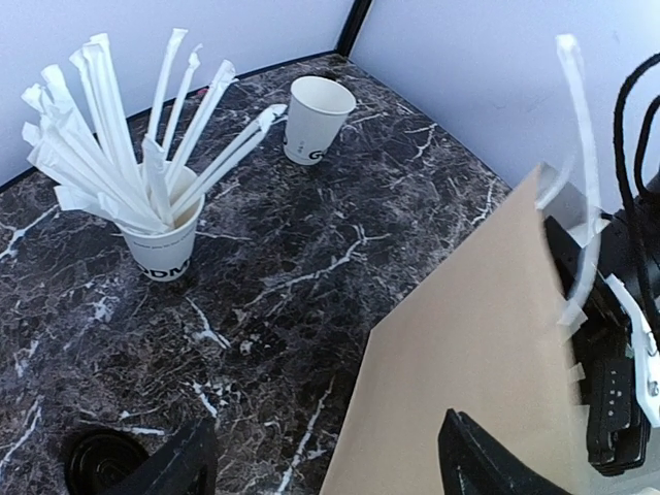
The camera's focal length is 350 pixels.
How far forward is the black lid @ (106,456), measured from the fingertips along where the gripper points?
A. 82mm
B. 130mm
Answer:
A
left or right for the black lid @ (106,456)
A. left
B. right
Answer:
A
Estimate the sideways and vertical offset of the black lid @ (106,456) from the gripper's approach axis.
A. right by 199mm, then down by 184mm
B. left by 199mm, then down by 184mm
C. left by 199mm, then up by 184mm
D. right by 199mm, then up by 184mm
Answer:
B
